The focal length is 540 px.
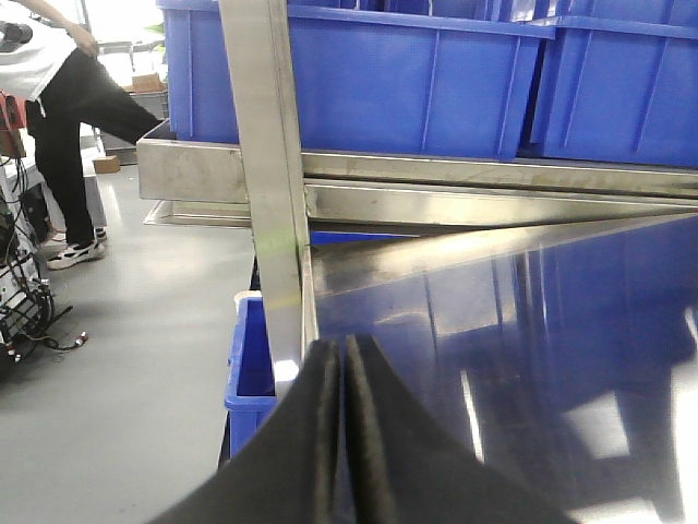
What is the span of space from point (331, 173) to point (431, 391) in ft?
1.14

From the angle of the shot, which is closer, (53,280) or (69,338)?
(69,338)

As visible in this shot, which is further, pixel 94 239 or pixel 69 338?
pixel 94 239

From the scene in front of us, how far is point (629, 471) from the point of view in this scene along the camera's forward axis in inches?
11.32

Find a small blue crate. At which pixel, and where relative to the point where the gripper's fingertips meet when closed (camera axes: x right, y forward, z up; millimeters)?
(253, 377), offset (-151, 837, -214)

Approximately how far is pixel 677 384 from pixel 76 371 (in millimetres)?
1802

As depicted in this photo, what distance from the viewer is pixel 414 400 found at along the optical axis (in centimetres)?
9.0

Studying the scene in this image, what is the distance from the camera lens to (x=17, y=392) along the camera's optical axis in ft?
5.52

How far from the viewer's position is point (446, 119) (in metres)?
0.68

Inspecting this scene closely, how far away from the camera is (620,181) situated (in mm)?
672

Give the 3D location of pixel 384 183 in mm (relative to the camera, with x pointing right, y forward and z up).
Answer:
(54, 636, 66)

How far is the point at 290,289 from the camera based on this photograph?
0.65 metres

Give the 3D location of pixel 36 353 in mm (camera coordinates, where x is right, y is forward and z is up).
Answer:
(-1047, 1882, -393)

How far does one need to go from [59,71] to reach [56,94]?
95 millimetres

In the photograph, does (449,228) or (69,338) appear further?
(69,338)

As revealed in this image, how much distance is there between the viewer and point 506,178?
662 mm

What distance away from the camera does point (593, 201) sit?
0.64m

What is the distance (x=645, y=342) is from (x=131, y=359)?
170.8 cm

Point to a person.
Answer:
(55,109)
